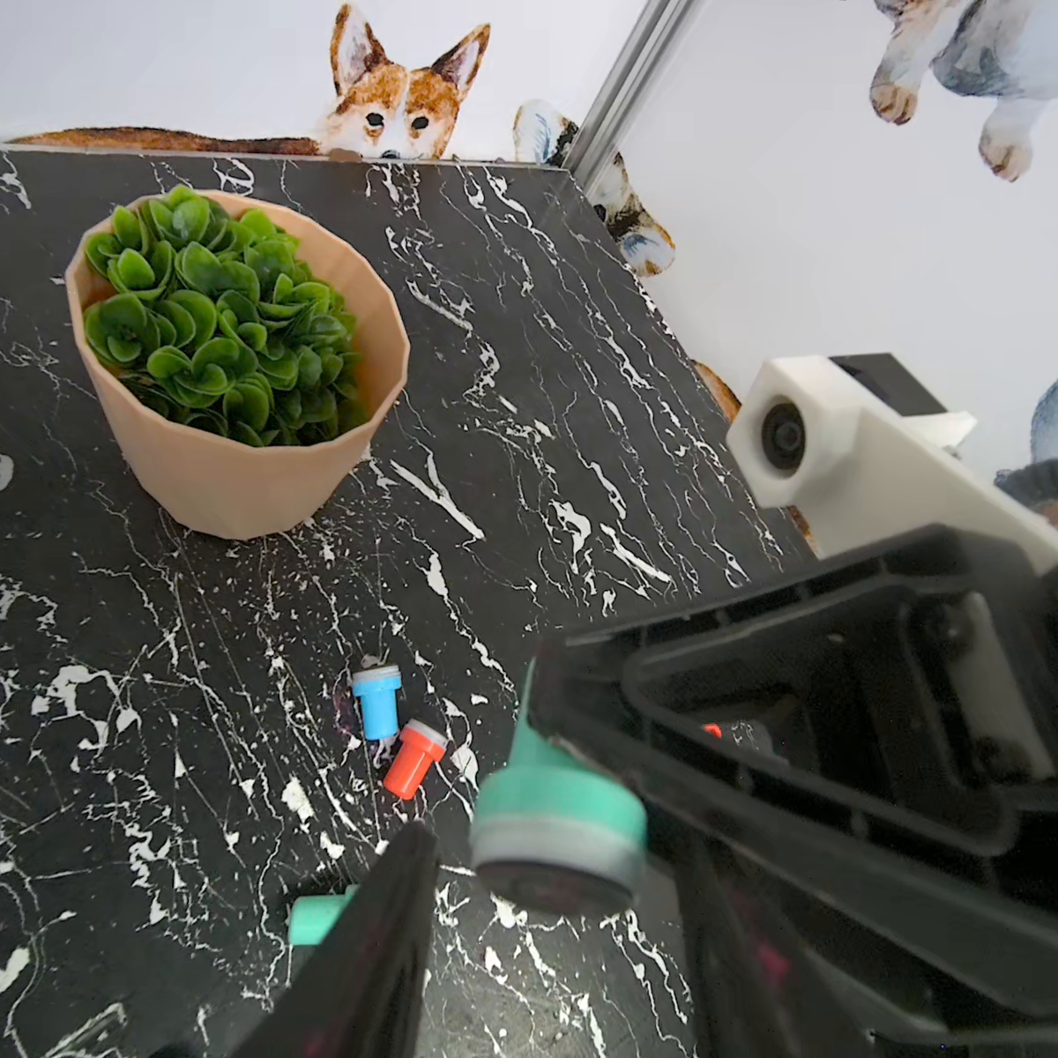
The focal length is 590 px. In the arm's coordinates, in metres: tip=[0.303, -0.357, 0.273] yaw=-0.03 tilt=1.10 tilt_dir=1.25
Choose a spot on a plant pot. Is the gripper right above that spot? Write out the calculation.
Plant pot: at (246, 475)
Going straight down, the gripper lands at: (562, 851)
Offset right in the picture ≈ -0.067 m
Offset up in the picture ≈ 0.142 m
Picture right, in the arm's axes = (cos(yaw), sin(yaw)) = (cos(-0.03), sin(-0.03)) = (1.000, -0.030)
Picture up, in the arm's axes = (-sin(yaw), cos(yaw)) = (0.030, 1.000)
Move = offset right × picture right + offset up × picture up = -0.067 × (1.000, -0.030) + 0.142 × (0.030, 1.000) = (-0.063, 0.144) m
Goal = tip + move = (0.303, -0.357) + (-0.063, 0.144) = (0.240, -0.213) m
Length of the move = √((-0.063)² + 0.144²) = 0.157 m
Lined up (within 0.02 m)? 0.157 ≥ 0.02, so no
